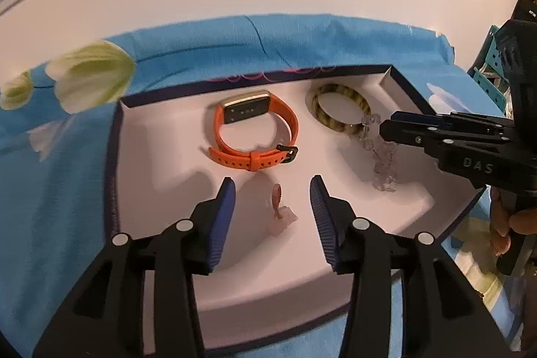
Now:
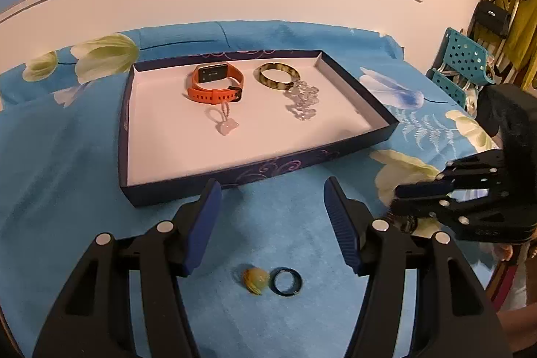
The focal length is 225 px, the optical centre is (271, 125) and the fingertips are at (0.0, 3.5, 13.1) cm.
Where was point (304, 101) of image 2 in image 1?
[383, 158]
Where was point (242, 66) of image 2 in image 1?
[291, 94]
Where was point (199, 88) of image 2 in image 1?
[229, 149]
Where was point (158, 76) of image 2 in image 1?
[162, 111]
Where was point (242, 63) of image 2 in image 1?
[289, 88]
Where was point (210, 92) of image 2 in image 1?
[247, 158]
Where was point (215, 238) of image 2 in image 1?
out of view
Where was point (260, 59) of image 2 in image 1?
[315, 79]
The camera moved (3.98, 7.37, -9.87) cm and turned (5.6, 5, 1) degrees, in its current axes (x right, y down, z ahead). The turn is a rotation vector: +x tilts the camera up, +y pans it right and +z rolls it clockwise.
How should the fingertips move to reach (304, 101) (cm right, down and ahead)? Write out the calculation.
Same point in image 1: (383, 158)
Lens distortion: noticeable, but triangulation still works here
Corrected for the turn = (383, 158) rotated by (-5.6, -5, -1) degrees = (362, 177)
Disparity in y = 177 − 101 = 76 px
Pixels from centre = 177 − 125 = 52 px
Depth = (focal length × move down − pixels from centre × move ahead) / disparity = (225 × 7.37 − 52 × (-9.87)) / 76 = (1658.25 − (-513.24)) / 76 = 2171.49 / 76 = 28.6 cm
Right of the camera = (x − centre x) × depth / focal length = (304 − 271) × 28.6 / 225 = 4.2 cm
Down from the camera = (y − centre y) × depth / focal length = (101 − 125) × 28.6 / 225 = -3.1 cm
Offset = (right, down, depth) − fingertips = (4.2, -3.1, 28.6) − (0.0, 3.5, 13.1) = (4.2, -6.6, 15.5) cm
Between the fingers? no
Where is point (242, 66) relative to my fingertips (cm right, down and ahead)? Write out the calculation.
Same point in image 1: (291, 94)
Lens distortion: small
Corrected for the turn = (291, 94) rotated by (-5.6, -5, -1) degrees = (271, 116)
Disparity in y = 116 − 66 = 50 px
Pixels from centre = 116 − 125 = -9 px
Depth = (focal length × move down − pixels from centre × move ahead) / disparity = (225 × 7.37 − (-9) × (-9.87)) / 50 = (1658.25 − 88.83) / 50 = 1569.42 / 50 = 31.4 cm
Right of the camera ≈ -4.2 cm
Down from the camera ≈ -8.4 cm
Offset = (right, down, depth) − fingertips = (-4.2, -8.4, 31.4) − (0.0, 3.5, 13.1) = (-4.2, -11.9, 18.3) cm
Between the fingers? no
